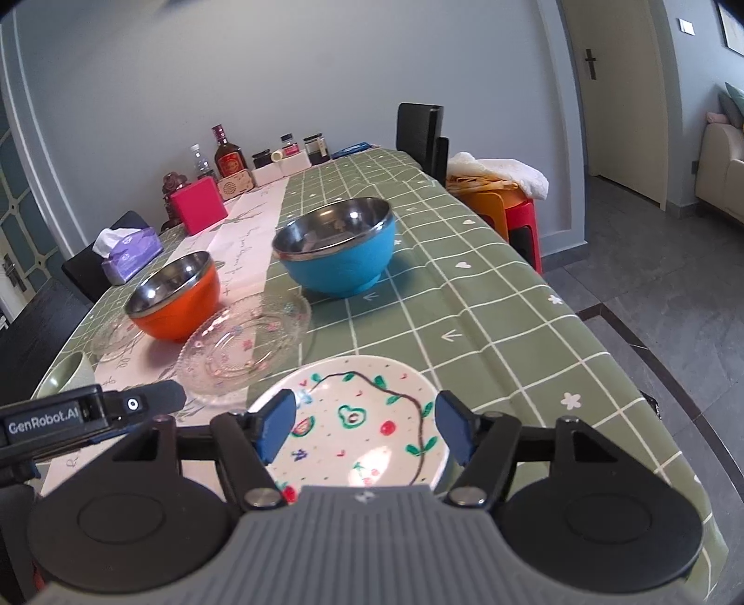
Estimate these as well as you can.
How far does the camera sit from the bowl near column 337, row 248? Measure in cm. Close to 29.8 cm.
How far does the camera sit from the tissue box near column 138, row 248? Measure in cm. Close to 72.9 cm.
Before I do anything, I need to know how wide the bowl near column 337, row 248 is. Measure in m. I'd say 0.110 m.
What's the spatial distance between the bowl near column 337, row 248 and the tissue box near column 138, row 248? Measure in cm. Roughly 70.4 cm.
